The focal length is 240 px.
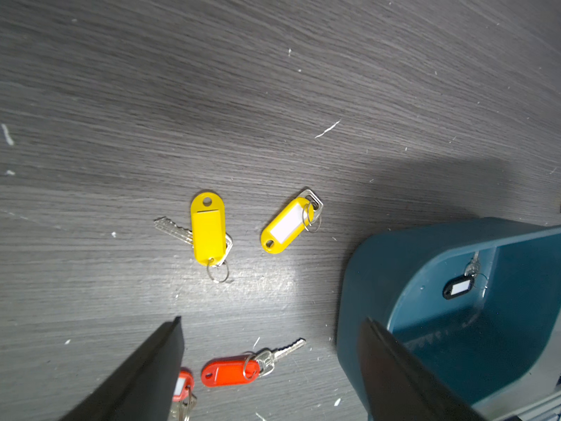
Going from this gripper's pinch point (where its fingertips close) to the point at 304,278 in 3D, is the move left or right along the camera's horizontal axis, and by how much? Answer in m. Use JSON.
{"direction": "right", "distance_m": 0.027}

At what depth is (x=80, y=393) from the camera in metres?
0.153

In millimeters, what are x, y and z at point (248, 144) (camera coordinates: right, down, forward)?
(-22, -42, 157)

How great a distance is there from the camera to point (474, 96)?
0.764ft

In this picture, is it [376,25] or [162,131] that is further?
[376,25]

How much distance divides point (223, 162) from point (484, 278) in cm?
33.8

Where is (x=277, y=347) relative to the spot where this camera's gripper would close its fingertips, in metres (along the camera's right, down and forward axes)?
(0.003, 0.066, 0.116)

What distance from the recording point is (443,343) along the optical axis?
0.287 meters

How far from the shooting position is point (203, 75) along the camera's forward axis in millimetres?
136

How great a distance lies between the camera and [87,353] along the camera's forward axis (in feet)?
0.486

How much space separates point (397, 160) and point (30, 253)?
26.6 centimetres

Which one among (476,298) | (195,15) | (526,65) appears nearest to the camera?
(195,15)

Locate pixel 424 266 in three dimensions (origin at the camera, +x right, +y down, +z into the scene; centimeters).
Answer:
(8.5, 3.1, 14.8)

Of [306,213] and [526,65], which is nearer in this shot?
[306,213]

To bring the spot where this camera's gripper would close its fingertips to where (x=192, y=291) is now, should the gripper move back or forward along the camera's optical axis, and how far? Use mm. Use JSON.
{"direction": "forward", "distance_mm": 71}

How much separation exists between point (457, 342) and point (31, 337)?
390 millimetres

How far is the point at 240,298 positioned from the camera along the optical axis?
0.605 feet

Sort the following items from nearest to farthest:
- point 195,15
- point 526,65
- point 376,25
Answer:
1. point 195,15
2. point 376,25
3. point 526,65

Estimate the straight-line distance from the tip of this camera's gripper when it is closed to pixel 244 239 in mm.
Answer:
85

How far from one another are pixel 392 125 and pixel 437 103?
52 millimetres

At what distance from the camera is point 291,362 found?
0.223 meters

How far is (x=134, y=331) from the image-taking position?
157mm

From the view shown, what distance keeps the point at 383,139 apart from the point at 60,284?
24.8cm

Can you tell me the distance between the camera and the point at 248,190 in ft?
0.543

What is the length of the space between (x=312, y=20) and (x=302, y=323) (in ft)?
0.727

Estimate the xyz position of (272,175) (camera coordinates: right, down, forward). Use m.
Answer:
(-0.006, -0.024, 0.170)

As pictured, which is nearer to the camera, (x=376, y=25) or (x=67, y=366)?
(x=67, y=366)
